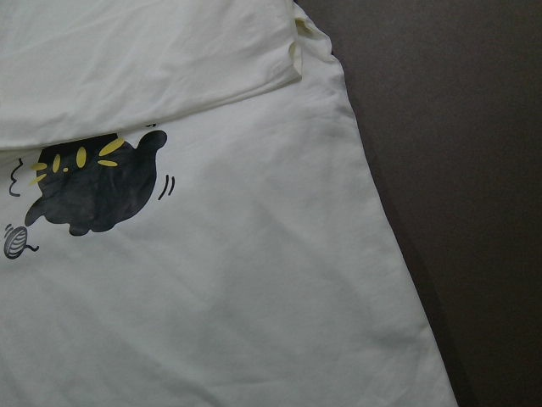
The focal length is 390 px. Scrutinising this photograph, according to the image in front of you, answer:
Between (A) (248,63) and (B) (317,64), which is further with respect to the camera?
(A) (248,63)

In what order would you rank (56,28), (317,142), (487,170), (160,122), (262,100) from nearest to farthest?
(487,170)
(317,142)
(262,100)
(160,122)
(56,28)

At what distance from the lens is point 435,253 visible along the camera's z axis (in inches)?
9.45

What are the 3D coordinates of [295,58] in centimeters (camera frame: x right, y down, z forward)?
(1.9, -11.3, 30.7)

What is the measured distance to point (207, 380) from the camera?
0.883ft

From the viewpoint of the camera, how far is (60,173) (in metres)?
0.365

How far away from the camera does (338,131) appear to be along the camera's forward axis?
10.96 inches

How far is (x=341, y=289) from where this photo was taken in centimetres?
25.2

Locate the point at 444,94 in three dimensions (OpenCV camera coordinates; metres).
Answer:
(0.116, -0.073, 0.260)

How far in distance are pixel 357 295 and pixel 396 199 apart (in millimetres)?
67

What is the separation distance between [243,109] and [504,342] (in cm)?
23.4

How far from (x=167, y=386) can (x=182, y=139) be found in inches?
7.40

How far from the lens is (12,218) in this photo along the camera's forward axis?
0.373 metres

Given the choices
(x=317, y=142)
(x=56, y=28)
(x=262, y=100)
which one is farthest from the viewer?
(x=56, y=28)

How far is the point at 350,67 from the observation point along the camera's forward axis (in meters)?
0.289

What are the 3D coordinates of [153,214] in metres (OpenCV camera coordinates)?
(-0.095, 0.009, 0.316)

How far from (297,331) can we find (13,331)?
0.840 ft

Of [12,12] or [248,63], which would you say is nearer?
[248,63]

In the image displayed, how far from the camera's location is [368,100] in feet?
0.913

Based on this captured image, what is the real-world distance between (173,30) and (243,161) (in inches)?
6.12

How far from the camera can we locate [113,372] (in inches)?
11.61

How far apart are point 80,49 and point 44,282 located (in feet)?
0.762

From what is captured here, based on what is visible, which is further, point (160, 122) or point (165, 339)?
point (160, 122)
